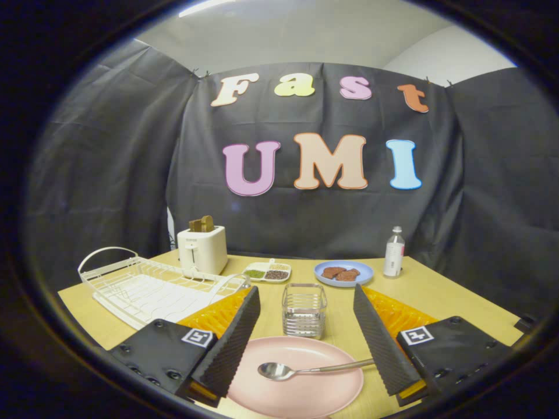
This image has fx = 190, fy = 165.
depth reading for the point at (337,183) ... 37.8 inches.
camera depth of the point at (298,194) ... 38.8 inches.
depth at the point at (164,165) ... 42.4 inches.
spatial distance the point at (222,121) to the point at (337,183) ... 32.1 inches.
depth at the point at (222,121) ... 40.7 inches.
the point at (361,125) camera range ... 36.4 inches.
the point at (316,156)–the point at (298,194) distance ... 10.0 inches.
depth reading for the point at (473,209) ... 26.1 inches.
